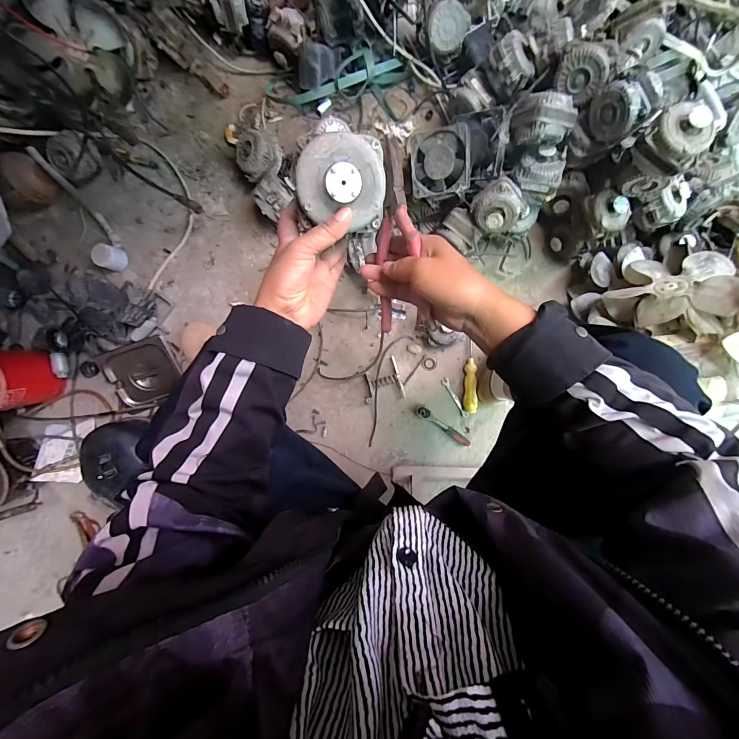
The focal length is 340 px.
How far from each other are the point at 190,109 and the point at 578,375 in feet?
3.04

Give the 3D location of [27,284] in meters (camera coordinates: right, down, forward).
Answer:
(-0.772, -0.192, 0.770)

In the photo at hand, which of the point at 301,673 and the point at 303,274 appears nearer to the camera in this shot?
the point at 301,673

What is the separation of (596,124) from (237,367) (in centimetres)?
70.5

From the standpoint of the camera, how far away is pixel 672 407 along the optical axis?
263 mm

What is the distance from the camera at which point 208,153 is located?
75.2 centimetres

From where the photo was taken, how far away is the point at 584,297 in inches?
28.14

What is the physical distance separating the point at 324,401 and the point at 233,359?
519 millimetres

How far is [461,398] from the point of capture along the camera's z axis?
78.9 centimetres

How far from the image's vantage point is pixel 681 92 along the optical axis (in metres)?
0.67

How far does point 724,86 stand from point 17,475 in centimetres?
167.5

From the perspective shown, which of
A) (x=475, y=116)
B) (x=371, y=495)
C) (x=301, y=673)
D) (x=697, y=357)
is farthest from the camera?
(x=475, y=116)

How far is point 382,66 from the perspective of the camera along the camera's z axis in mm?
723

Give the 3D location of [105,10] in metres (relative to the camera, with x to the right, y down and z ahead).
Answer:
(-0.482, -0.655, 0.624)

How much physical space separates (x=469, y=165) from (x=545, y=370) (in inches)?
20.45

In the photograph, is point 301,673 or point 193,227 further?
point 193,227

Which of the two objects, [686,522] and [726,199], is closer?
[686,522]

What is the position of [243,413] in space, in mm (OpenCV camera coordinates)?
(-109, 39, 296)

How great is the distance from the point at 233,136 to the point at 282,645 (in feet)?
2.95

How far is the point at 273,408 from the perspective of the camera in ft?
1.04

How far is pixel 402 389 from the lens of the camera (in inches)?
31.05

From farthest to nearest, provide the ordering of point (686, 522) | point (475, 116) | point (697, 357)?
point (475, 116)
point (697, 357)
point (686, 522)

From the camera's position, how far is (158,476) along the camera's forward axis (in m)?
0.27
